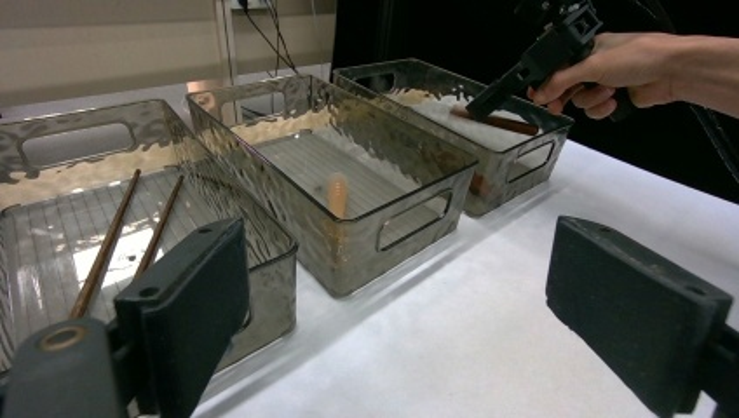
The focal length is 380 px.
Is the white tabletop located at <487, 347> at less than 50 cm from the camera?
Answer: Yes.
What's the length of the vector from point <155, 180> to the white tabletop located at <487, 347>? I need it in centimetres. Number only.
Answer: 34.8
Given 80 cm, is point <656, 40> nearer the camera than that?
Answer: Yes.
